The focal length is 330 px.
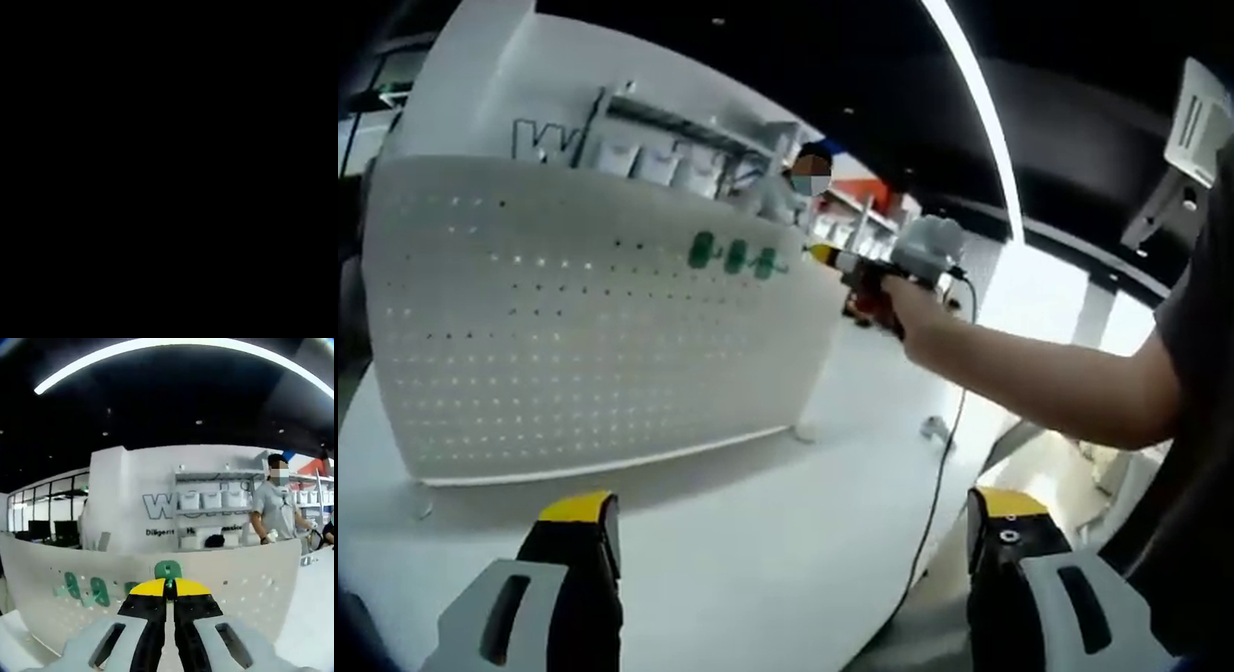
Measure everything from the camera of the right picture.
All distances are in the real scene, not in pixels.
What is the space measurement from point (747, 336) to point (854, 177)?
4341mm

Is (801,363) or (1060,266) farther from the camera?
(1060,266)

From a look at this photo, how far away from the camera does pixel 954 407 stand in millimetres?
1113

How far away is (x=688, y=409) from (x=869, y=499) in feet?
1.12

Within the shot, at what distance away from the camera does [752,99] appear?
8.549ft

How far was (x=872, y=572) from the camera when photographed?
349 millimetres

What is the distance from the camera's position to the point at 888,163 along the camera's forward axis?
376.8 cm

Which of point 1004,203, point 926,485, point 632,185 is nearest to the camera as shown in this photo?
point 632,185

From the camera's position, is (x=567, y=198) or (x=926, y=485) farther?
(x=926, y=485)

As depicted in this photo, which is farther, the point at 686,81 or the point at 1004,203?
the point at 1004,203

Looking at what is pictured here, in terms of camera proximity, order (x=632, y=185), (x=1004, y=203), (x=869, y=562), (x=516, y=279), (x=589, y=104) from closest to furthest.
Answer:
(x=516, y=279) < (x=632, y=185) < (x=869, y=562) < (x=589, y=104) < (x=1004, y=203)

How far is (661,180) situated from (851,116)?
2.13 m

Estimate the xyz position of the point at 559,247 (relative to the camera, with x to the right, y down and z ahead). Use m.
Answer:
(-0.216, -0.086, 0.248)

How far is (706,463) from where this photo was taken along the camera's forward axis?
1.574 feet

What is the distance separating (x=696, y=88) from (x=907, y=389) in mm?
2922

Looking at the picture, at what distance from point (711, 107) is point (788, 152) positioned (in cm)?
87.0

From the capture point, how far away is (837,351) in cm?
133.0

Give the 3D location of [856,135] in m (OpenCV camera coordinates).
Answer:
(0.807, -2.325, 3.195)

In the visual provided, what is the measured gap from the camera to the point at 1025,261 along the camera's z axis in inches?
167.70

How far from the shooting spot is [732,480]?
1.521 feet

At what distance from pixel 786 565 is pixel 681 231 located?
42.0 cm

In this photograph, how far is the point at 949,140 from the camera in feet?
8.76

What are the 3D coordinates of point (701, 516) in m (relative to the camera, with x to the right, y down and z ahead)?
(-0.112, 0.238, 0.373)
